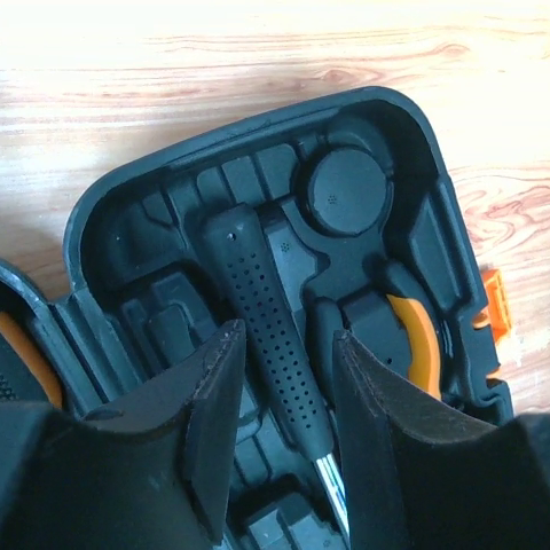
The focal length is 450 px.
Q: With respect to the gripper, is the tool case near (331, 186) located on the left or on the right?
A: Right.
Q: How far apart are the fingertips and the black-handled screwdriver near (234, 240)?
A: 38 millimetres.
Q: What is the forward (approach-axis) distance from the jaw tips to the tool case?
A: 59 millimetres.
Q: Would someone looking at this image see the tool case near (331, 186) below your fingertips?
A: No.
